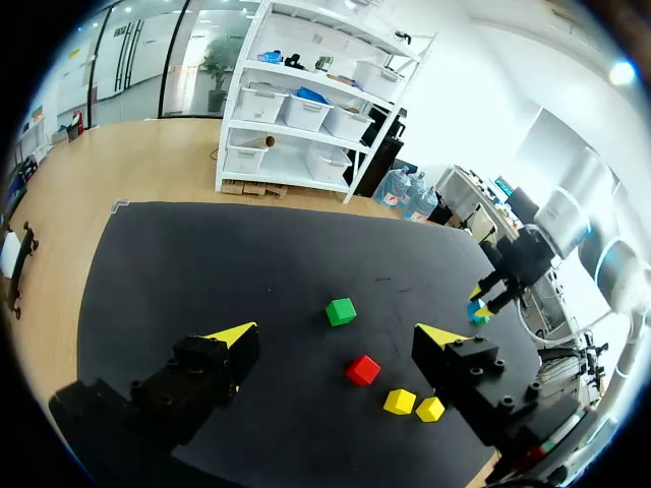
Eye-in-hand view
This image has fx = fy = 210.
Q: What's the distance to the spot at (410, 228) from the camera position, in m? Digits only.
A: 0.60
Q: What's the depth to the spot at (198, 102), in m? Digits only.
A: 1.94
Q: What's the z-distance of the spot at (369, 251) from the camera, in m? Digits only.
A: 0.45
